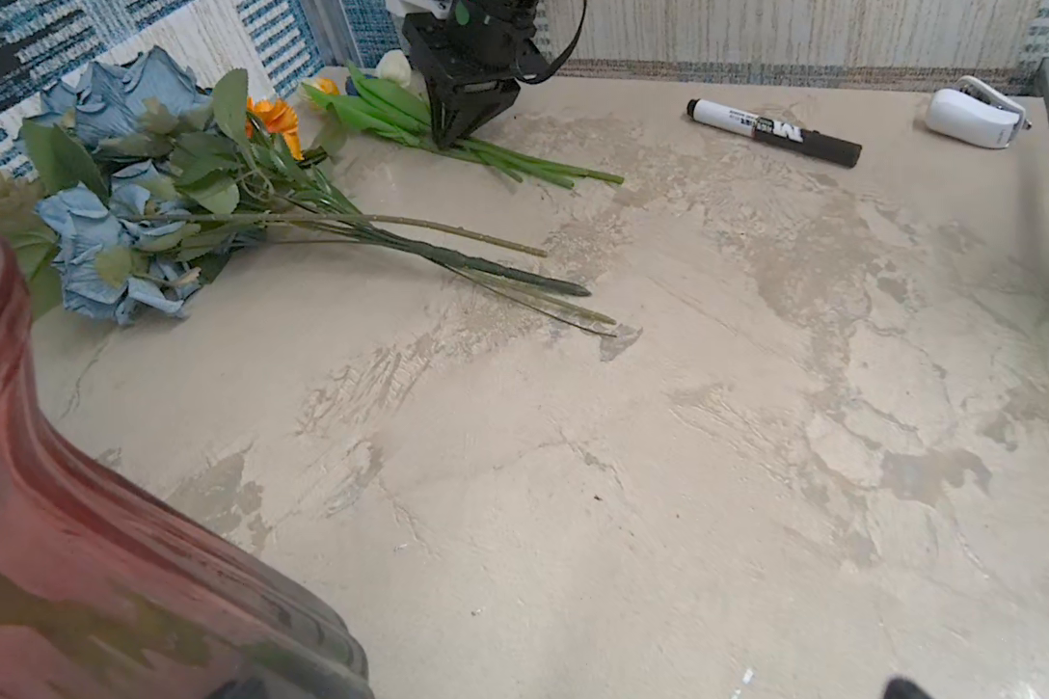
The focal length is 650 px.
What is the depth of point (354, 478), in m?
0.352
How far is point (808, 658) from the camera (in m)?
0.261
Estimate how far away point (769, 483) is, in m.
0.315
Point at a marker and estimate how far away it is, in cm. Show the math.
Pixel: (720, 117)
Endpoints: (688, 108), (859, 157)
Size in the image = √((859 - 688)² + (157 - 108)²) = 178 px
True size ≈ 14.2 cm
Distance = focal length · true size / size in the image = 650 · 14.2 / 178 = 51.9 cm
